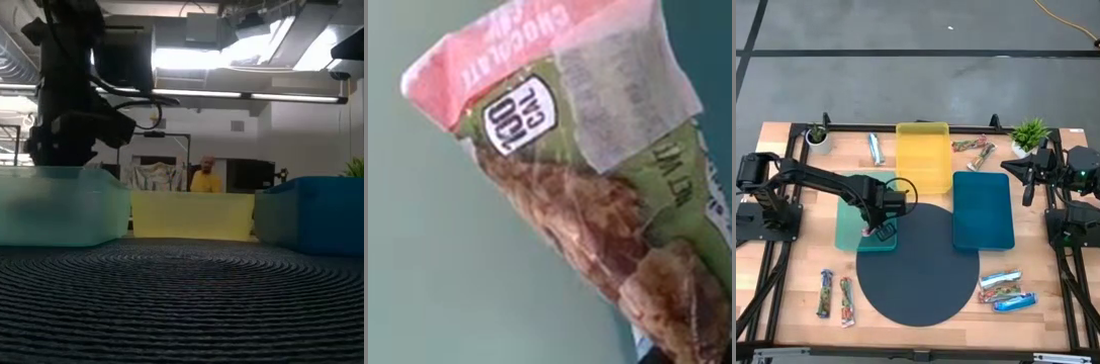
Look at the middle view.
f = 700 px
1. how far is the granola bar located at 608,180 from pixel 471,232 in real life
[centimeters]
5.5 centimeters.
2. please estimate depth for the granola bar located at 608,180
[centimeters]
8.9 centimeters.
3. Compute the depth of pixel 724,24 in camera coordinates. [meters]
0.124 meters.
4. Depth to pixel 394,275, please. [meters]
0.142 meters.
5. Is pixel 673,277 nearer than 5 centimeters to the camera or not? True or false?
False.
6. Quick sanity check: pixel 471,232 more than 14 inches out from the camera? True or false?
False.
